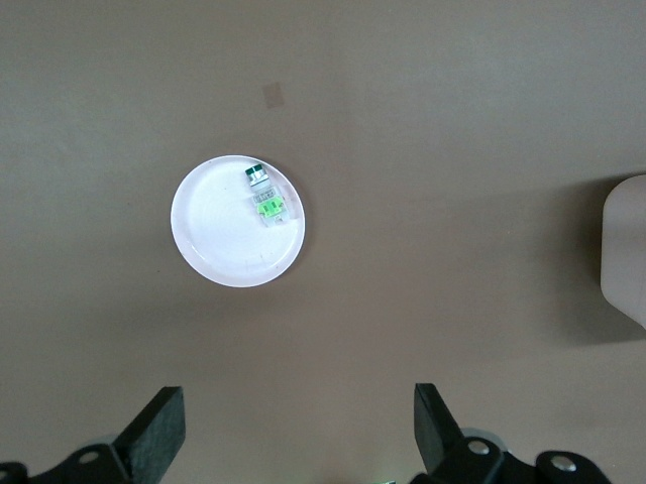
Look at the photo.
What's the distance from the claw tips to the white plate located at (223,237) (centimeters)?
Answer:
approximately 42.6 cm
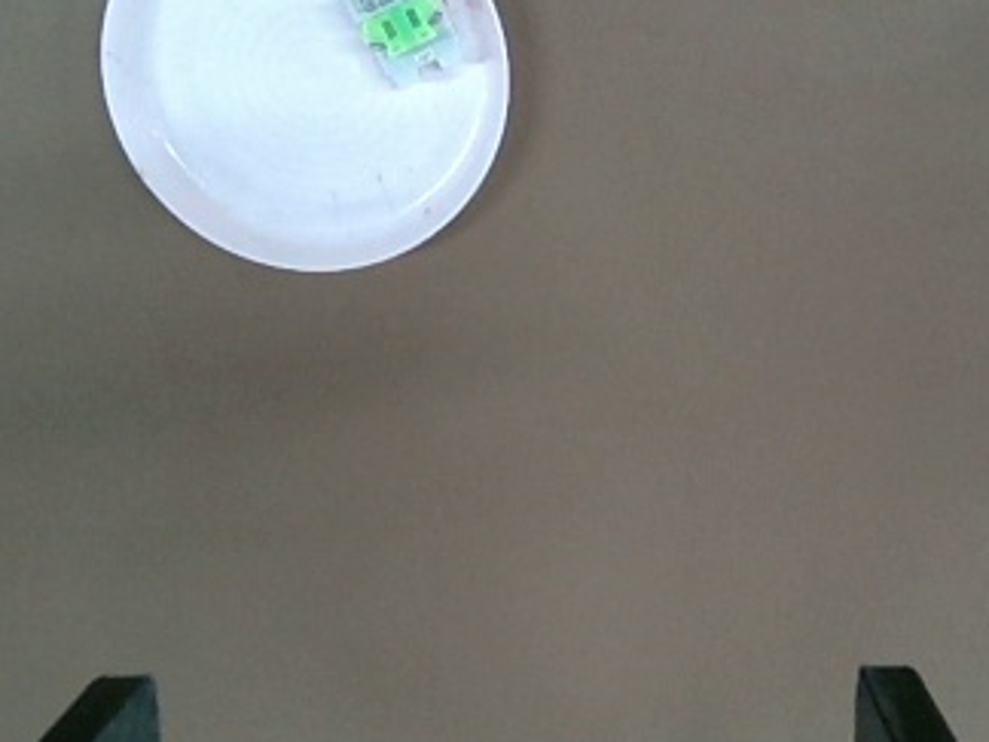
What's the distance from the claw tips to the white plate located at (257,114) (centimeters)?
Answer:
approximately 43.9 cm
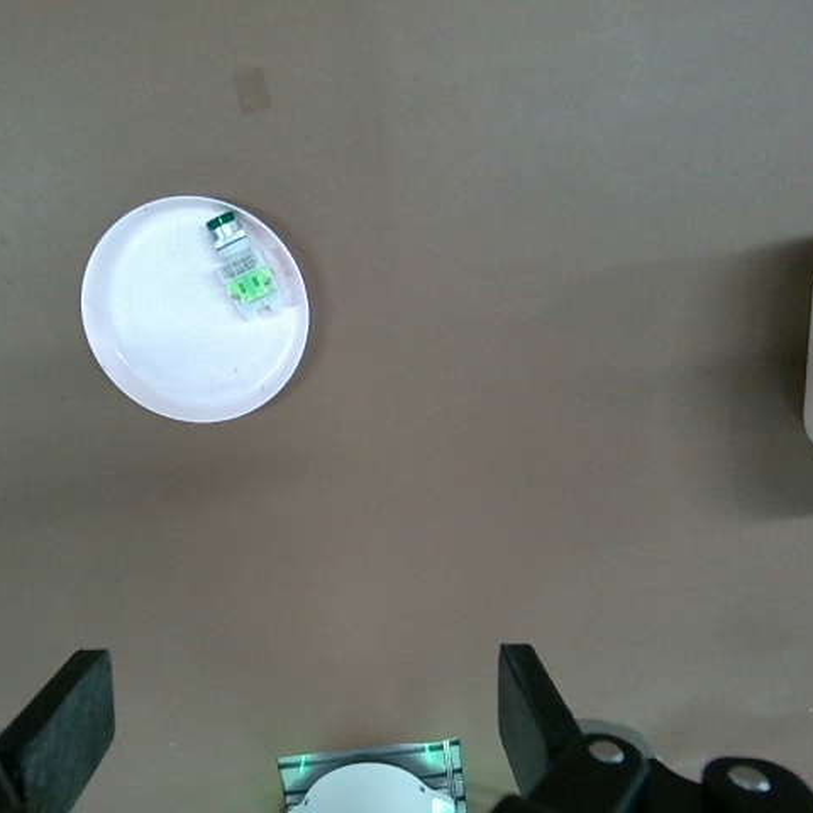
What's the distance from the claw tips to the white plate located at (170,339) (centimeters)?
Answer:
approximately 43.6 cm
